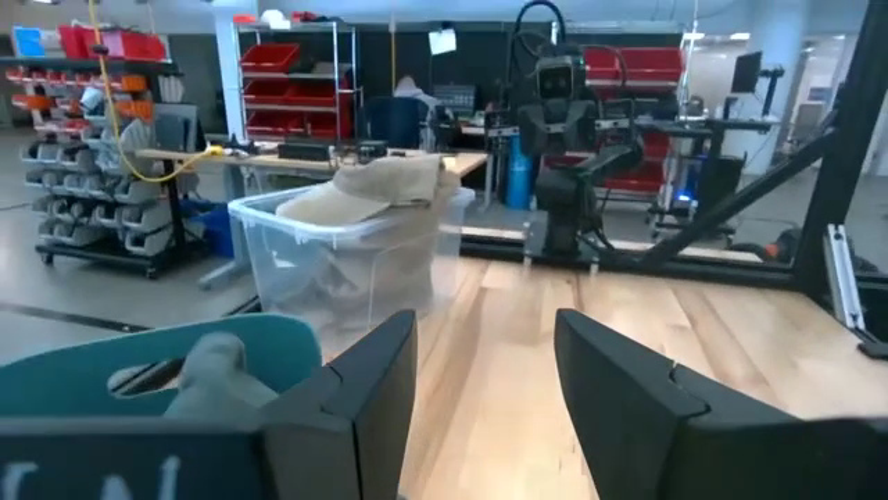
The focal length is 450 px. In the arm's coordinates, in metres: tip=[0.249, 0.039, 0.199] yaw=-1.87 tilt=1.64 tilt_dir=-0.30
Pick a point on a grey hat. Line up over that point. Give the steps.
Grey hat: pixel (208, 365)
Spot straight below the gripper: below the image
Error right in the image ≈ -0.118 m
Error up in the image ≈ 0.084 m
Image right, in the arm's axes = (cos(yaw), sin(yaw)) = (cos(-1.87), sin(-1.87)) = (-0.295, -0.956)
Image up, in the arm's axes = (-sin(yaw), cos(yaw)) = (0.956, -0.295)
Move = error right · image right + error up · image up = -0.118 · (-0.295, -0.956) + 0.084 · (0.956, -0.295) = (0.115, 0.088) m
Goal = tip + move = (0.249, 0.039) + (0.115, 0.088) = (0.364, 0.127) m
Length of the move = √(0.115² + 0.088²) = 0.145 m
Already lined up (within 0.02 m)? 0.145 ≥ 0.02, so no
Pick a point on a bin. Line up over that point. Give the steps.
Bin: pixel (348, 257)
Spot straight below the gripper: below the image
Error right in the image ≈ -0.100 m
Error up in the image ≈ 0.307 m
Image right, in the arm's axes = (cos(yaw), sin(yaw)) = (cos(-1.87), sin(-1.87)) = (-0.295, -0.956)
Image up, in the arm's axes = (-sin(yaw), cos(yaw)) = (0.956, -0.295)
Move = error right · image right + error up · image up = -0.100 · (-0.295, -0.956) + 0.307 · (0.956, -0.295) = (0.323, 0.005) m
Goal = tip + move = (0.249, 0.039) + (0.323, 0.005) = (0.572, 0.044) m
Length of the move = √(0.323² + 0.005²) = 0.323 m
Already lined up (within 0.02 m)? 0.323 ≥ 0.02, so no
